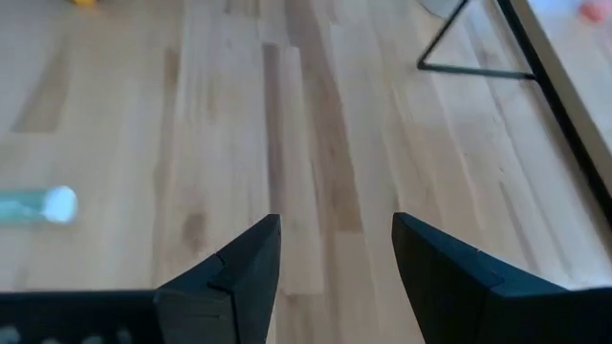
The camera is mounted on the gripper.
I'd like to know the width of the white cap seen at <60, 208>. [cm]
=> About 2.3 centimeters.
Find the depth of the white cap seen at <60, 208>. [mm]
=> About 226 millimeters.
